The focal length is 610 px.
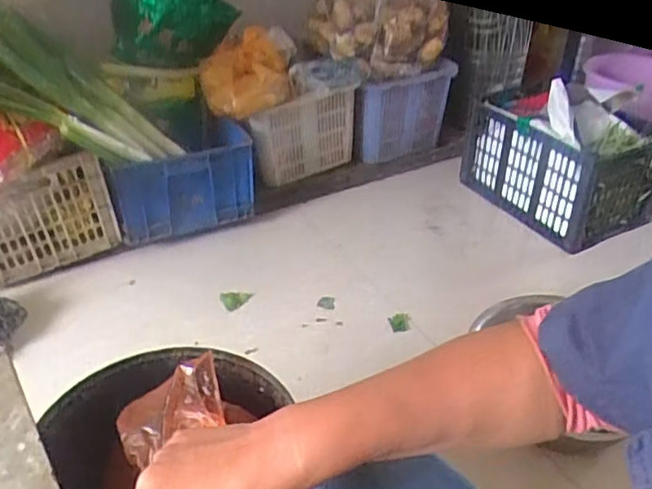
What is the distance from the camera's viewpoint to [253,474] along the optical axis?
362mm

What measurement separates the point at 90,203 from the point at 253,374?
0.852m

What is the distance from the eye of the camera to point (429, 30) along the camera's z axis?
190.7cm

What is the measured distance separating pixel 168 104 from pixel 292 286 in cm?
55.6

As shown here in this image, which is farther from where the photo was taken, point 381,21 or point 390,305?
point 381,21

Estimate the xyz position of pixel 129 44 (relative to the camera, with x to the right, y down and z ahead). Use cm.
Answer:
(-45.7, -46.5, 144.1)

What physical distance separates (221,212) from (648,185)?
1130 mm

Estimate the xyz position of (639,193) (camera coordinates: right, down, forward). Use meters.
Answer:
(0.832, -0.135, 1.583)

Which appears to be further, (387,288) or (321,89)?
(321,89)

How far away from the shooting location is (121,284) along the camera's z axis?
1449 mm

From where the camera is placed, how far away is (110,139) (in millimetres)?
1454

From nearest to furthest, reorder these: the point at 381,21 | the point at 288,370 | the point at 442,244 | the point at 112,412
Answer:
the point at 112,412 < the point at 288,370 < the point at 442,244 < the point at 381,21

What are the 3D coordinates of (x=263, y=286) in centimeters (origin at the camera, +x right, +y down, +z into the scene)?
(-14.7, 9.9, 145.2)

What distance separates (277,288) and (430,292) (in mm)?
370

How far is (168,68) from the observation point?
151.7cm

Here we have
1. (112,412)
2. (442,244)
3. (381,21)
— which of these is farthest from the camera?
(381,21)

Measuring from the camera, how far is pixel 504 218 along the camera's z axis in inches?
65.32

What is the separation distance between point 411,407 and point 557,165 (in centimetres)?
133.3

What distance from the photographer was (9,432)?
62.0cm

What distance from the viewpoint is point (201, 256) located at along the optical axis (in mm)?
1532

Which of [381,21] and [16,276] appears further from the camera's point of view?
[381,21]

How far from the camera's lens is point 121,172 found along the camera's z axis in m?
1.415

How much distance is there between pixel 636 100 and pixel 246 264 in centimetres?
108.1
